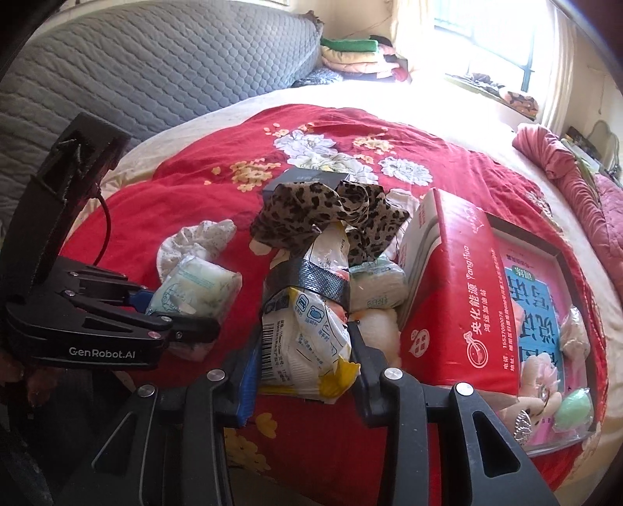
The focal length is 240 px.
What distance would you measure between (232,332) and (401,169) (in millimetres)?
395

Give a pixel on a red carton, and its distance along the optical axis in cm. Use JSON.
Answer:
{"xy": [460, 304], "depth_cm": 11.4}

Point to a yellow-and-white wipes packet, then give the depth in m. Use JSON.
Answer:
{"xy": [308, 335], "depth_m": 0.096}

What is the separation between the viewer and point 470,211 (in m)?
0.176

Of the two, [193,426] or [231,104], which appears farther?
[231,104]

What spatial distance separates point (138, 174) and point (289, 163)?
327mm

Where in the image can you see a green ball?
(574,413)

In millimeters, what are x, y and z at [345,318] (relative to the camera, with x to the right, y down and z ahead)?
(19, 25, 114)

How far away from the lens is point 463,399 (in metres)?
0.059

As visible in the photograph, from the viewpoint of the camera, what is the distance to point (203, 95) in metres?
0.653

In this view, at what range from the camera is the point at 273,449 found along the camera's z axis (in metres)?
0.141

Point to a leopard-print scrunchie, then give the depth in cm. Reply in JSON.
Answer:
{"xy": [331, 210], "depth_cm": 14.9}

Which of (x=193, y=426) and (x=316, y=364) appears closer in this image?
(x=193, y=426)

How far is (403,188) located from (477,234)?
208 millimetres

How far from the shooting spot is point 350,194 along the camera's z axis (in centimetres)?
16.1

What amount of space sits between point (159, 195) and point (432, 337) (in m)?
0.392

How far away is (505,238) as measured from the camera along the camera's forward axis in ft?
0.881

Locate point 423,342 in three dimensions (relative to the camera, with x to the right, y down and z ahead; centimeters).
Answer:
(6.3, 4.1, 11.4)

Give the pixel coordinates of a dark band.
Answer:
(312, 284)

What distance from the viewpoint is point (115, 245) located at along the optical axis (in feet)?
0.847

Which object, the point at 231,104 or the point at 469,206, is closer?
the point at 469,206

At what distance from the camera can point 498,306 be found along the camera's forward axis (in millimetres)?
114
